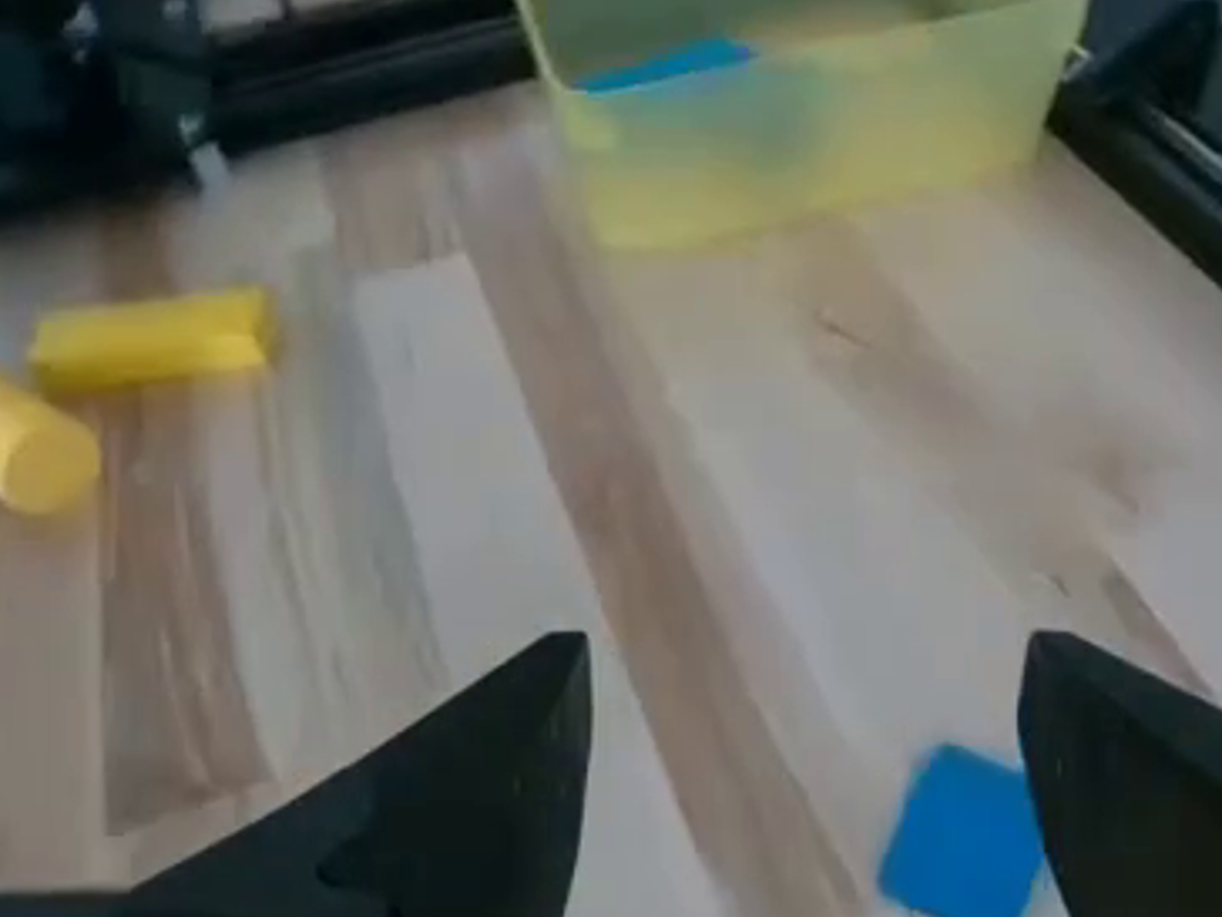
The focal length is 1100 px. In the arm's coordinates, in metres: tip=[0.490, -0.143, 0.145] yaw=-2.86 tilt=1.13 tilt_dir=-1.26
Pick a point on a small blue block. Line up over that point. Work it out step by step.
Small blue block: pixel (968, 848)
Spot straight below the gripper: below the image
Gap right in the image ≈ 0.036 m
Gap up in the image ≈ 0.045 m
Image right, in the arm's axes = (cos(yaw), sin(yaw)) = (cos(-2.86), sin(-2.86)) = (-0.961, -0.278)
Image up, in the arm's axes = (-sin(yaw), cos(yaw)) = (0.278, -0.961)
Move = gap right × image right + gap up × image up = 0.036 × (-0.961, -0.278) + 0.045 × (0.278, -0.961) = (-0.022, -0.053) m
Target = tip + move = (0.490, -0.143) + (-0.022, -0.053) = (0.468, -0.196) m
Length of the move = √((-0.022)² + (-0.053)²) = 0.057 m
Lined up already (within 0.02 m)? 0.057 ≥ 0.02, so no
